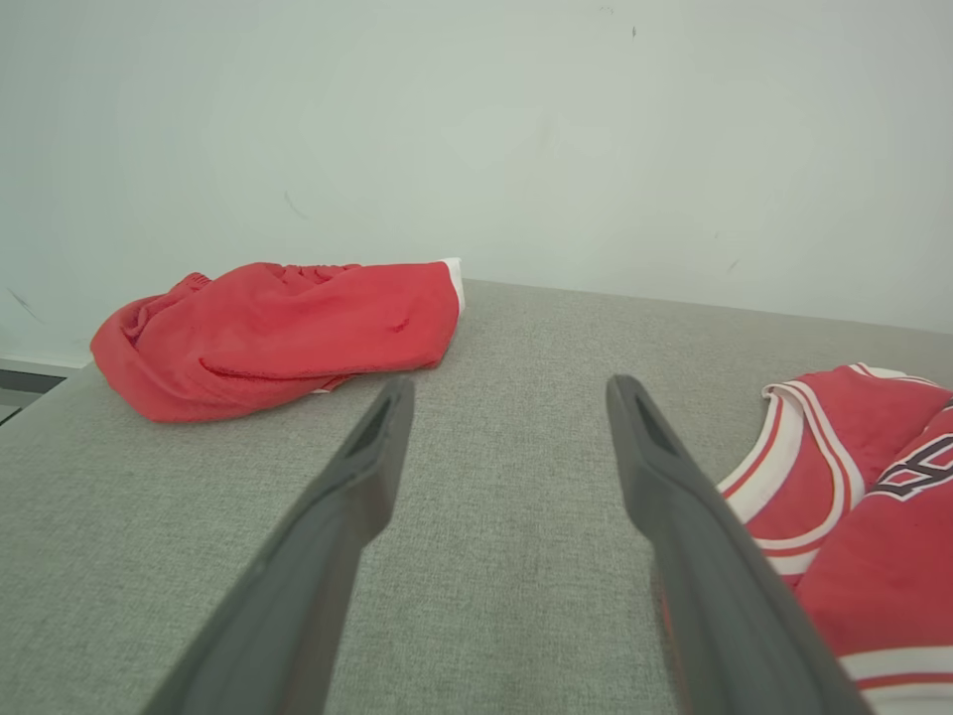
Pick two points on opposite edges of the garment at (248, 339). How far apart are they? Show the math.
True size ≈ 22.8 cm
Edges: (97, 365), (463, 303)
Size in pixels = √((463 - 97)² + (365 - 303)²) = 371 px
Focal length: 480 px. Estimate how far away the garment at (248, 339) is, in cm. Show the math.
Distance = focal length × true size / size in pixels = 480 × 22.8 / 371 = 29.5 cm
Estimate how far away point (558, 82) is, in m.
0.55
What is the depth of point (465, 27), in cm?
52.4
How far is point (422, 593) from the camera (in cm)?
20.0
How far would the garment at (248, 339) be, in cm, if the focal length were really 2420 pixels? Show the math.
Distance = focal length × true size / size in pixels = 2420 × 22.8 / 371 = 148.7 cm
